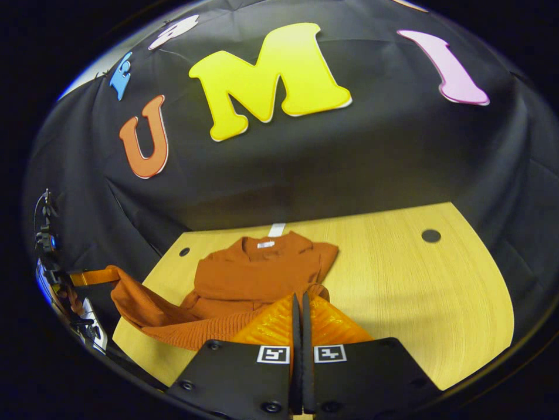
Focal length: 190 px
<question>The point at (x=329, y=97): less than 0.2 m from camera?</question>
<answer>No</answer>
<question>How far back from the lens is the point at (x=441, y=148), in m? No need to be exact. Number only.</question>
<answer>0.31</answer>
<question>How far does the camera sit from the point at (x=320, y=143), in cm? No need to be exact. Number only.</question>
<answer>39</answer>
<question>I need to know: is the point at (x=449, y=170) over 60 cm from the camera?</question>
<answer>No</answer>
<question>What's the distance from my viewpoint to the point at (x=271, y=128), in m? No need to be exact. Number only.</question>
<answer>0.40</answer>
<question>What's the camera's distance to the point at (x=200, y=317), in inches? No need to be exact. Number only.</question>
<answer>14</answer>
